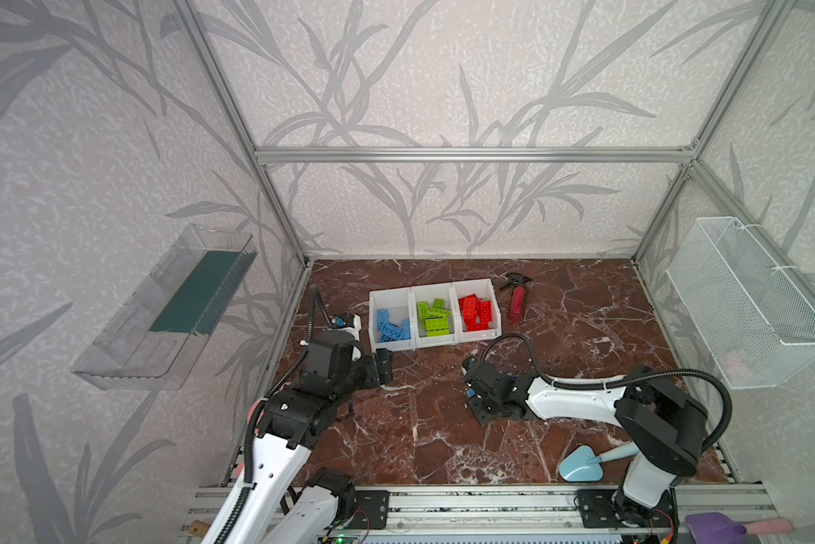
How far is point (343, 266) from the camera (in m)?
1.219
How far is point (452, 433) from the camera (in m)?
0.857
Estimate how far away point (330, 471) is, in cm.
68.7
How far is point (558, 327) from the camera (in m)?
1.052
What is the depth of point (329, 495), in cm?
63.1
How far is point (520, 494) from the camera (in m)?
0.780
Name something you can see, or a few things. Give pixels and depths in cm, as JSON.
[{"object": "aluminium front rail", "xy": [545, 519], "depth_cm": 74.3}, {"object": "red spray bottle", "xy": [518, 296], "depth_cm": 107.7}]
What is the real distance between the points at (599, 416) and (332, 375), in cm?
40.7
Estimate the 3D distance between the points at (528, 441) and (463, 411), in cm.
17.1
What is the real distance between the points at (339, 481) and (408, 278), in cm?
65.4
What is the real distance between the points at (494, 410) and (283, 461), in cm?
42.2
